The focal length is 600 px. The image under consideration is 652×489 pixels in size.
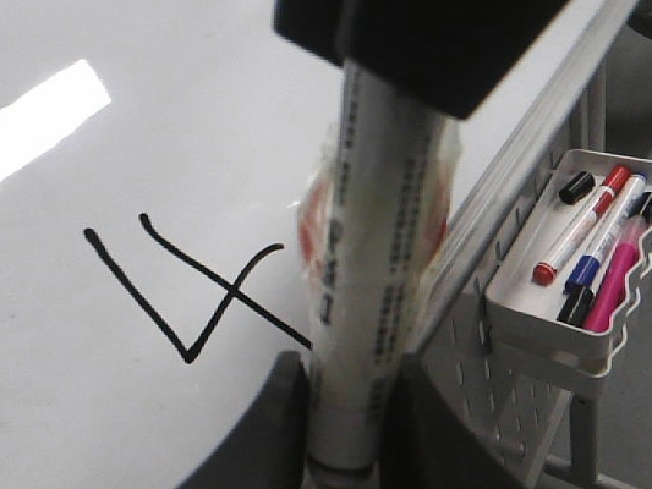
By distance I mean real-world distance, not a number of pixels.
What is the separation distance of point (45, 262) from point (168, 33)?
10.6 cm

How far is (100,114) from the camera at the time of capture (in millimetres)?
220

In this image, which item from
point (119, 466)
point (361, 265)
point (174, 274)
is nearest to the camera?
point (361, 265)

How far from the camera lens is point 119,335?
19.4cm

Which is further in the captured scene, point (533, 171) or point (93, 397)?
point (533, 171)

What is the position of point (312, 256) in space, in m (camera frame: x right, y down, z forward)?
(-0.002, 0.002, 0.109)

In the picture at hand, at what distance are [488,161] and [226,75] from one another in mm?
131

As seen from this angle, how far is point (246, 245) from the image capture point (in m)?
0.22

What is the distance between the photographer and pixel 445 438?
8.4 cm

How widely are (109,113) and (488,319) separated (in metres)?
0.32

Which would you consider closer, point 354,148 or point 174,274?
point 354,148

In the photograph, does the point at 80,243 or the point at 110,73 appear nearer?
the point at 80,243

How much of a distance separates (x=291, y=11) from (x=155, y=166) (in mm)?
139

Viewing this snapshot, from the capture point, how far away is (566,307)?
42.2 cm

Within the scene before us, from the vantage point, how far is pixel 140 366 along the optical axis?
0.634ft

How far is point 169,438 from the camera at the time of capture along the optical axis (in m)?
0.19

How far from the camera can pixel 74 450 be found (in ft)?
0.58

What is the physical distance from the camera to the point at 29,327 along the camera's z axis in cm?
18.6

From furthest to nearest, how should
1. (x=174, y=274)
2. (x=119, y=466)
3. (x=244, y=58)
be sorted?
1. (x=244, y=58)
2. (x=174, y=274)
3. (x=119, y=466)

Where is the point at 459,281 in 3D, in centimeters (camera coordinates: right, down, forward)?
(5.6, 1.6, 25.1)

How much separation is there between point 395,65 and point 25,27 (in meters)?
0.20

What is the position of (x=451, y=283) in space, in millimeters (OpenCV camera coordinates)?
(52, 16, 250)
